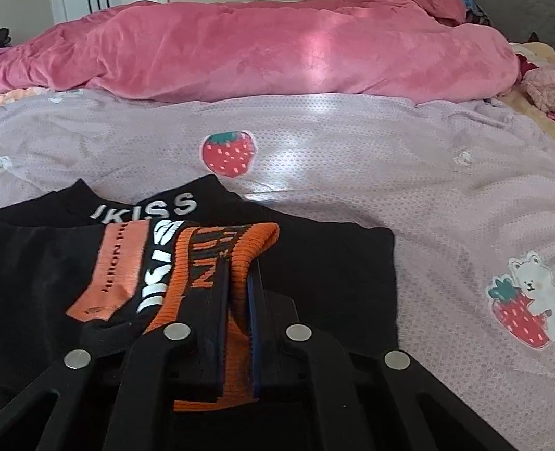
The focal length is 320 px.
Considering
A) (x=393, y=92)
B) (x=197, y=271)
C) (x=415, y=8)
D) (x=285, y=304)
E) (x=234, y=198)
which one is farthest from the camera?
(x=415, y=8)

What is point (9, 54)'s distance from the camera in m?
0.60

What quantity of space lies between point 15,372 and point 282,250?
20.1 cm

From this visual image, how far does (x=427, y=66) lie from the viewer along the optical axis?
0.41m

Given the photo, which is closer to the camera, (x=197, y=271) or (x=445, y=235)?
(x=197, y=271)

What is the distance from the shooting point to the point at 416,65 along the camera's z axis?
1.337 ft

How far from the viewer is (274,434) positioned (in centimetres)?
13.6

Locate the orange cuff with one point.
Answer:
(241, 259)

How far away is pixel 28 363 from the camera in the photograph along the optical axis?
137mm

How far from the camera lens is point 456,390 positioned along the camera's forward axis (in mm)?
157

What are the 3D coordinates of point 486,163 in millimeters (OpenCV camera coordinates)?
(260, -66, 326)

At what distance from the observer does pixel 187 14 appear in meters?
0.41

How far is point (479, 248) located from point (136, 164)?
1.134ft

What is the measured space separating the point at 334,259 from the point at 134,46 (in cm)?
47.0

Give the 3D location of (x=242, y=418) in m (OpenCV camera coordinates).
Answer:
(-0.015, 0.099, 0.141)

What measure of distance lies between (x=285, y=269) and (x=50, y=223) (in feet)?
0.68

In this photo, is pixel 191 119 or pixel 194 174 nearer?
pixel 194 174

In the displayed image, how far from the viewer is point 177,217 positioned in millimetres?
250
